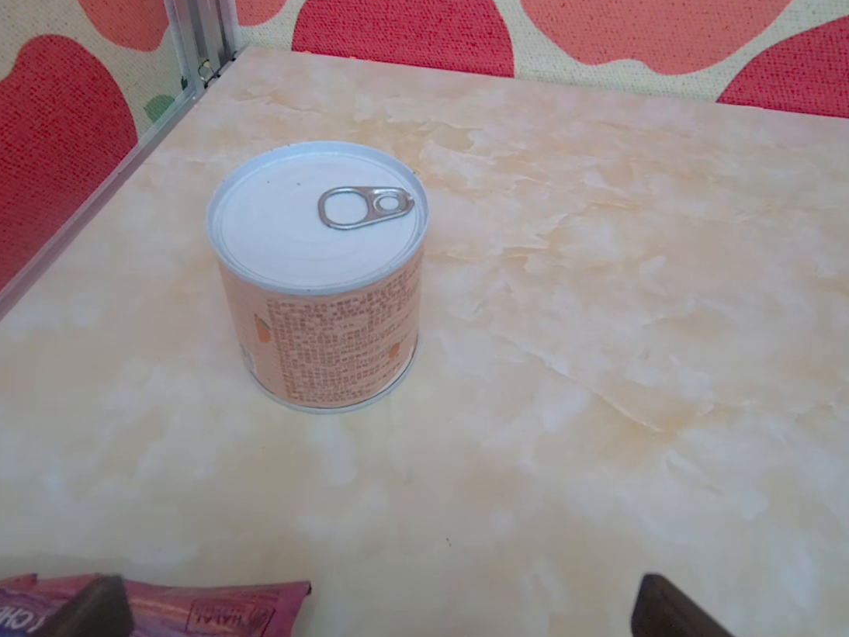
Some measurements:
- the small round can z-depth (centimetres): 17.6
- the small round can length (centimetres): 9.5
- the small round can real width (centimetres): 6.4
